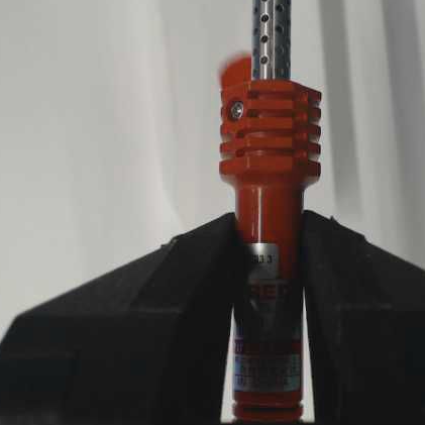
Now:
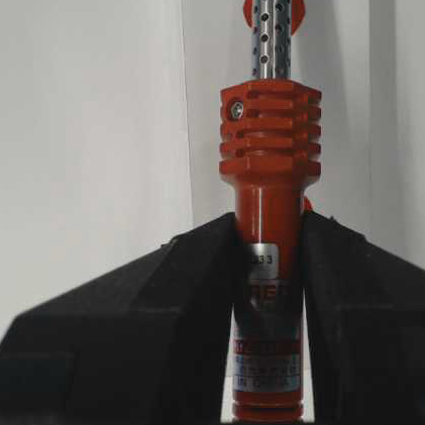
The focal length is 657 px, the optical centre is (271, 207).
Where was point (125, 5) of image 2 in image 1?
out of view
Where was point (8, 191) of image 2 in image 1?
[16, 79]
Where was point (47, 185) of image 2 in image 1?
[50, 73]
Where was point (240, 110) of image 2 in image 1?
on the gripper
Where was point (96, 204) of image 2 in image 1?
[93, 89]
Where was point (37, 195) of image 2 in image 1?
[42, 82]
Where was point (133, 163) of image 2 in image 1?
[124, 52]
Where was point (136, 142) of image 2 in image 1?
[126, 34]
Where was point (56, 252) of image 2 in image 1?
[58, 133]
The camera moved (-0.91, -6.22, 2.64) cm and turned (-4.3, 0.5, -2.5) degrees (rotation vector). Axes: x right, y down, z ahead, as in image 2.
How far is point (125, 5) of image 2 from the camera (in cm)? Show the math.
Same point in image 1: out of view, so can't triangulate
Depth by eye ≈ 19.9 cm
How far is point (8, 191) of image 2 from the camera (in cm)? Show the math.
Same point in image 1: (16, 79)
Lens distortion: small
Without the rotation = (16, 79) rotated by (4.3, -0.5, 2.5) degrees = (12, 15)
Disparity in y = 15 - 191 = -176 px
Pixels from centre = 15 - 207 = -192 px
Depth = (focal length × move down - pixels from centre × move ahead) / disparity = (657 × (-6.22) - (-192) × 2.64) / (-176) = (-4086.54 - (-506.88)) / (-176) = -3579.66 / (-176) = 20.3 cm
